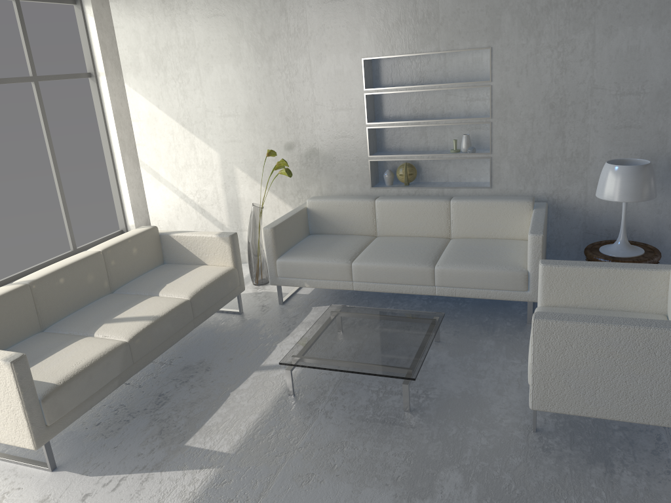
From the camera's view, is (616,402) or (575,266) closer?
(616,402)

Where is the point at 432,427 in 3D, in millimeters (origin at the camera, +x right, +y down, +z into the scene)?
(454, 826, 2727)

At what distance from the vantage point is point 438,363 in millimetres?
3280

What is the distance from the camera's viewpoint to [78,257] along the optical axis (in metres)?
3.55

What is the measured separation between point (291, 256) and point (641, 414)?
2.44m

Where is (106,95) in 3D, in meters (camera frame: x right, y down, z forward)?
(-2.42, -1.64, 6.14)

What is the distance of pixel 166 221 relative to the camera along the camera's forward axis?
17.8 ft

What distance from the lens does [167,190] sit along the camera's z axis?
532cm

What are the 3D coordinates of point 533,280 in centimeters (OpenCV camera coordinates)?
(121, 18, 355)

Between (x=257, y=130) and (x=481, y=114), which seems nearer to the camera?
(x=481, y=114)

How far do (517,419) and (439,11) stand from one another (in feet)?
9.10

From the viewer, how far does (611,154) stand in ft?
12.9

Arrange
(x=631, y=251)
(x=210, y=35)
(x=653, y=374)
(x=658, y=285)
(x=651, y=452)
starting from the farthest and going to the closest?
(x=210, y=35) > (x=631, y=251) > (x=658, y=285) > (x=651, y=452) > (x=653, y=374)

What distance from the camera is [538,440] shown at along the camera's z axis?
2.57m

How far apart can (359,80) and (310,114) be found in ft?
1.59

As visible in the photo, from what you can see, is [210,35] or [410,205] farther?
[210,35]

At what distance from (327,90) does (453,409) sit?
267 centimetres

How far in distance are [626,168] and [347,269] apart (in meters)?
1.84

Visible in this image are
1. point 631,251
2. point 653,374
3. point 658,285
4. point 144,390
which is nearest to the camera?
point 653,374

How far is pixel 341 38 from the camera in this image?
170 inches

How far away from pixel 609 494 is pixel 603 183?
2.03 meters

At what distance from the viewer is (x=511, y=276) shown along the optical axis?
3573 millimetres

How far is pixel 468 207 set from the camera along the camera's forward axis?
4144 millimetres
